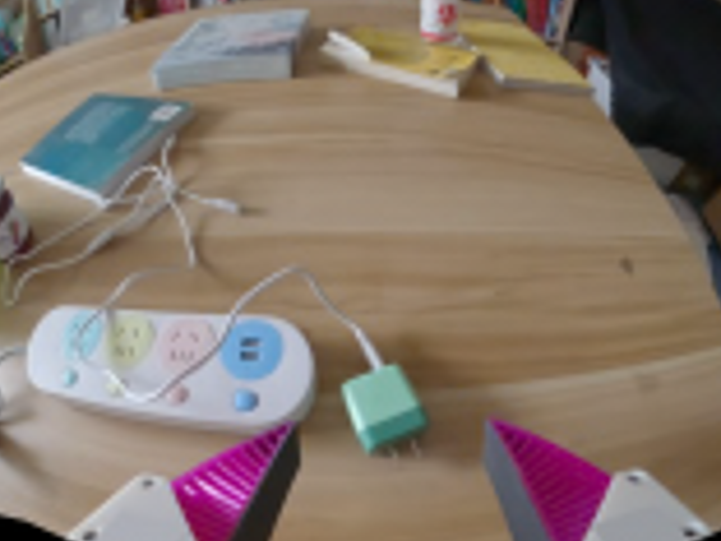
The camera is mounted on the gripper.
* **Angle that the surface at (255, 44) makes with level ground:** 3°
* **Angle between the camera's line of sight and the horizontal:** 54°
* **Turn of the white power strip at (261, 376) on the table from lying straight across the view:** 0°
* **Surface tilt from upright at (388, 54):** 89°
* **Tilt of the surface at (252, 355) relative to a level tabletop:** 1°
